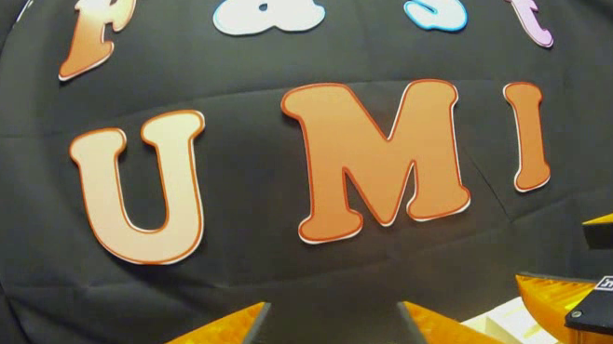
The spot at pixel (135,98) further away than the spot at pixel (560,215)?
a: Yes
b: No
Answer: b
How far does the spot at pixel (310,42) lie from the point of view of this shot?
a: 39.5in
b: 21.6in
Answer: b
How much distance separates the camera from the spot at pixel (260,103)?
a: 11.1in
b: 21.0in
c: 39.9in
d: 5.8in
Answer: b
Tell me the distance from the viewpoint to the spot at pixel (501,166).
a: 53.7in
b: 25.1in
c: 114.9in
Answer: b
Estimate the camera's range to the spot at pixel (443,198).
a: 12.3in
b: 23.5in
Answer: b
